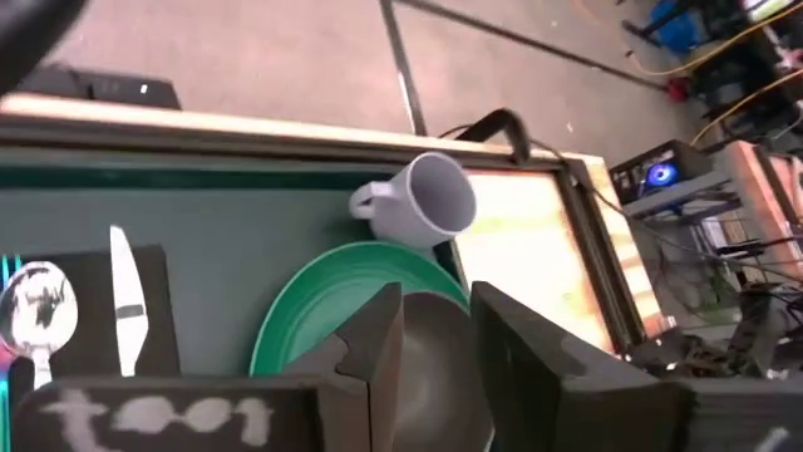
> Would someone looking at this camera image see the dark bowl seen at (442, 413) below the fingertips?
Yes.
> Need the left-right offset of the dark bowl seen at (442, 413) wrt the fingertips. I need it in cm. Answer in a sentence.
For the fingers to line up with the dark bowl, the hand should shift 2.4 centimetres right.
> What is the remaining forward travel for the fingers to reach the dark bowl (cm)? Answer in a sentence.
Along where the gripper points, the separation between its tips and the dark bowl is 19.4 centimetres.
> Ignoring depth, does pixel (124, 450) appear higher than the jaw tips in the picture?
No.
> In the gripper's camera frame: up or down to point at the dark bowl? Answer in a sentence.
As shown by the wrist cam, the gripper reaches the dark bowl in aim by moving down.
